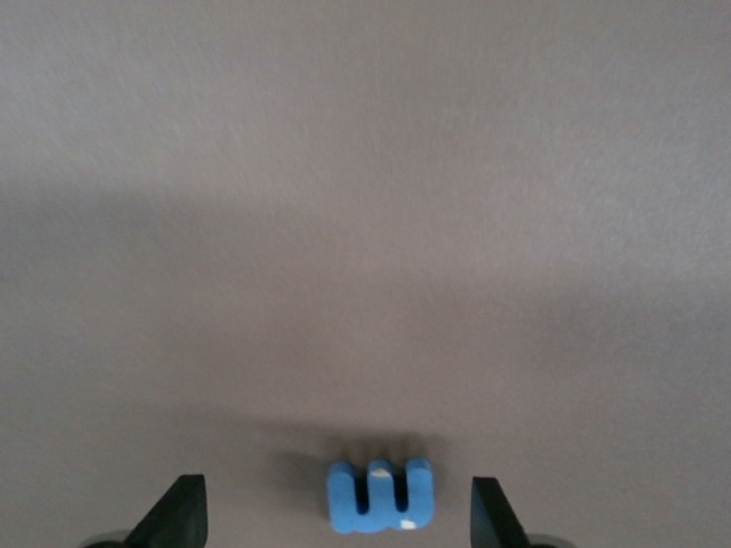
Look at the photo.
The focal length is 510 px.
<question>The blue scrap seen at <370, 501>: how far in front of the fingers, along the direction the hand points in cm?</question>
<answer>~1.0 centimetres</answer>
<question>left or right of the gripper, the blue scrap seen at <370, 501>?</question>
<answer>Right</answer>
